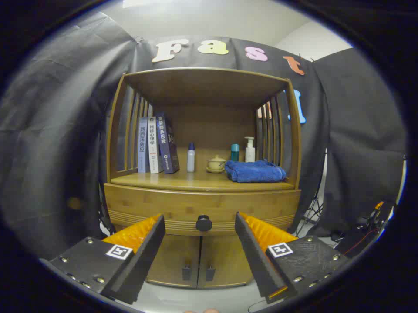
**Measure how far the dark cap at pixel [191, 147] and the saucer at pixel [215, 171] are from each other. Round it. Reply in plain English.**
Around 16 cm, point to point.

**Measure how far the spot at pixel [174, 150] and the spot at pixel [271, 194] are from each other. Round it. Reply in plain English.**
Around 46 cm, point to point.

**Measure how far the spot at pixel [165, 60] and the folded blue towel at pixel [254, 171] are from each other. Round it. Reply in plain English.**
Around 104 cm, point to point.

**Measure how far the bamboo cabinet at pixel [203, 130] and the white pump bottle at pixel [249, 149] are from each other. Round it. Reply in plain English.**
Around 25 cm, point to point.

